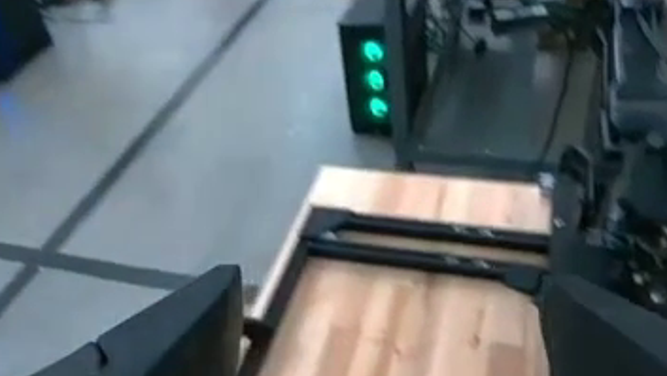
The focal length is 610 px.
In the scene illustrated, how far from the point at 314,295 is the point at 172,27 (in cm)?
310.3

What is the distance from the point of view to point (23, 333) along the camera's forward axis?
1902 mm

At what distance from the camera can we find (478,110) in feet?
7.61

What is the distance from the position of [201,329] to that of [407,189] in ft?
2.70

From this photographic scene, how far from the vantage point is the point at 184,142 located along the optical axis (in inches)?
103.19

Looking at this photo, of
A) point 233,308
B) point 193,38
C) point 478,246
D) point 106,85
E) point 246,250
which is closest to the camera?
point 233,308

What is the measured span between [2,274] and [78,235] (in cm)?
27.6

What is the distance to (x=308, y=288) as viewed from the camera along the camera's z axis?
2.554ft

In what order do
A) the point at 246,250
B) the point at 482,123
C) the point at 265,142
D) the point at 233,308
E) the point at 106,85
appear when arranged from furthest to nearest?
the point at 106,85 → the point at 265,142 → the point at 482,123 → the point at 246,250 → the point at 233,308

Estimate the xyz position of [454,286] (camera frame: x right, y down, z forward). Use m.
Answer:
(0.150, 0.122, 0.751)

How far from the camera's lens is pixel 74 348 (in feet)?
6.00

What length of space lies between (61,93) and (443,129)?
1.98m

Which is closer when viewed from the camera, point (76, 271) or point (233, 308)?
point (233, 308)

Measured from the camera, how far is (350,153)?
2395mm

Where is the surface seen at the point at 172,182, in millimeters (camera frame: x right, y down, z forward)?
(-628, -21, 2413)

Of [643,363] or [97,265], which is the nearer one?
[643,363]

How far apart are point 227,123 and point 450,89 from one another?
3.180 feet

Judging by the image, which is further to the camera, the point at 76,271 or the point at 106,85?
the point at 106,85

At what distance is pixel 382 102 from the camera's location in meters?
2.33

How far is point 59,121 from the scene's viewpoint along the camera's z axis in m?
2.89

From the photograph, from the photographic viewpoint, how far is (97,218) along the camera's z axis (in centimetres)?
230.2

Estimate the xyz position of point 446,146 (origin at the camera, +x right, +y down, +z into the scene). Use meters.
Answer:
(0.403, -0.146, 2.168)
